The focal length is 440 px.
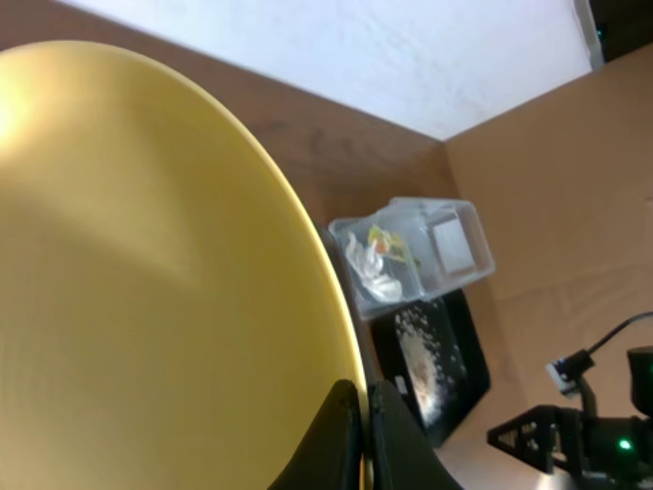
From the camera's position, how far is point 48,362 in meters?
0.144

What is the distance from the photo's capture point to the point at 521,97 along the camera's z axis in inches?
36.37

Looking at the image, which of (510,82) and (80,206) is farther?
(510,82)

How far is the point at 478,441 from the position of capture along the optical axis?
743mm

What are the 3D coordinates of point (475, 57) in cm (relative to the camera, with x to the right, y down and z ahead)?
(24.3, -30.5, 70.3)

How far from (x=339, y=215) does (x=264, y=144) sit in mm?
146

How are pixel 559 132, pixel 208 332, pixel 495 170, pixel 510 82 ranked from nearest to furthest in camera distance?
pixel 208 332 → pixel 510 82 → pixel 559 132 → pixel 495 170

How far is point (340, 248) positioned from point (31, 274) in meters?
0.450

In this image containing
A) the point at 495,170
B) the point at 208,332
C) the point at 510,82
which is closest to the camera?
the point at 208,332

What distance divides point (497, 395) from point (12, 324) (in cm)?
89.3

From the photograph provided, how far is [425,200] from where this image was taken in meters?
0.620

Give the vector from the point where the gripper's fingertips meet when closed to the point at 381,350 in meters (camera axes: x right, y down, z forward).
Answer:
(0.069, 0.107, 0.493)

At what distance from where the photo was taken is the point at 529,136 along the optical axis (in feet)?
3.119

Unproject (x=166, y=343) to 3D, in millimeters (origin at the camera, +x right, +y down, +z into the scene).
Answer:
(-48, 30, 138)

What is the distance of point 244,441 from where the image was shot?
0.124m

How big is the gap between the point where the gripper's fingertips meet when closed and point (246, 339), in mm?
42

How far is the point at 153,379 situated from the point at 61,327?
35mm

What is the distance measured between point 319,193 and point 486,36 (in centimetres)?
35.2

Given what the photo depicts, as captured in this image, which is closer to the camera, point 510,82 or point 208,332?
point 208,332

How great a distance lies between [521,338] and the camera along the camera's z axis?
974 mm

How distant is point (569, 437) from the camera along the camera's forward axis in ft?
1.396

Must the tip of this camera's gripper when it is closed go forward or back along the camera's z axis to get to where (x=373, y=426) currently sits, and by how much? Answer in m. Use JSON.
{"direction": "back", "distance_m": 0.023}

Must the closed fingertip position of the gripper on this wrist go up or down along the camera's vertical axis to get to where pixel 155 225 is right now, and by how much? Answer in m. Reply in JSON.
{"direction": "up", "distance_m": 0.040}

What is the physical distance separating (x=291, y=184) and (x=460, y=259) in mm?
376

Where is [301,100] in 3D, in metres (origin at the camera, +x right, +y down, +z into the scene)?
(-0.035, -0.209, 0.643)

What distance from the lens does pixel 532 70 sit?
80.0 centimetres

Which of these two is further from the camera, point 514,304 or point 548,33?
point 514,304
